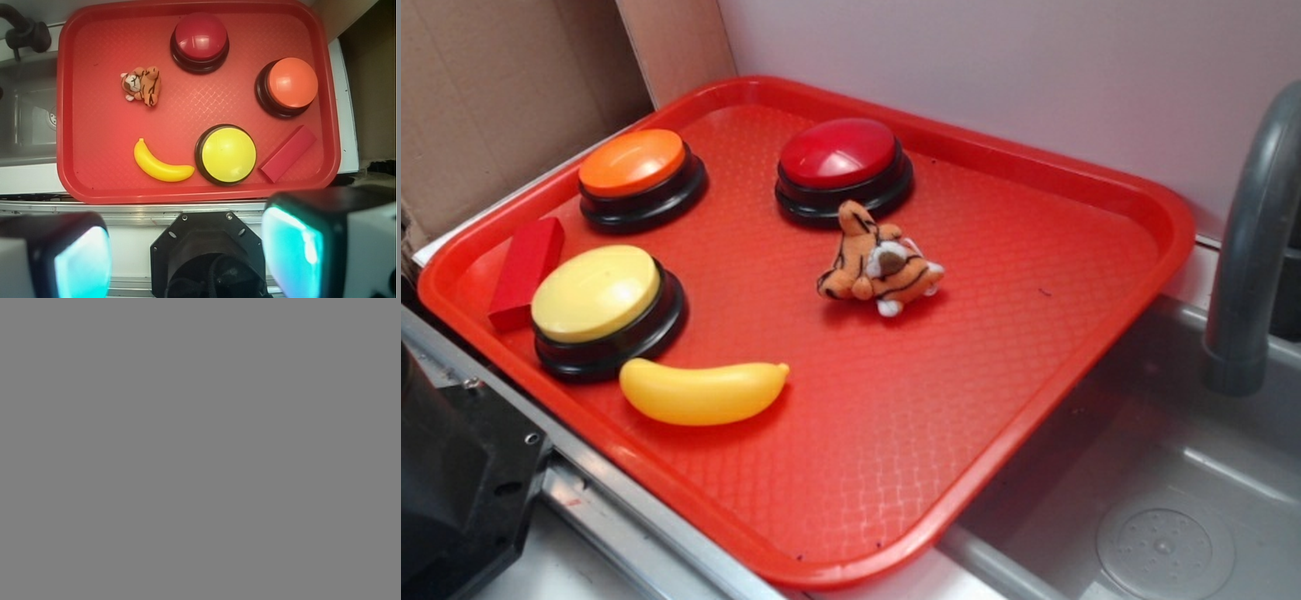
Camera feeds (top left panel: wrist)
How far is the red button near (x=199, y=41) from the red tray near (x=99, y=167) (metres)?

roughly 0.222 m

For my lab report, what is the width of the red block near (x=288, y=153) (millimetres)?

roughly 29 mm

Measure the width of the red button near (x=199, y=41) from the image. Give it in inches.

roughly 3.2 in

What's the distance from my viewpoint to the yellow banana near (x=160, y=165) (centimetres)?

roughly 27.8 cm

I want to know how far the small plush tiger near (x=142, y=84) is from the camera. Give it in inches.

roughly 10.6 in

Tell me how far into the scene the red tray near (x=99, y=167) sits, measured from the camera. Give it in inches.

roughly 11.4 in

